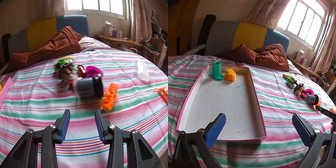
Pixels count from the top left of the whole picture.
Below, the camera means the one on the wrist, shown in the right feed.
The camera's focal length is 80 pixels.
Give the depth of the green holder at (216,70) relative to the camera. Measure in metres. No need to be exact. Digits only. 0.27
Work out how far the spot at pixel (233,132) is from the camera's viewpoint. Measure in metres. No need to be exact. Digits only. 0.15
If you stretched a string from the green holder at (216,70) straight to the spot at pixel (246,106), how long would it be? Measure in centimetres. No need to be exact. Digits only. 17
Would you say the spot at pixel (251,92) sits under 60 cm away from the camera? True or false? true
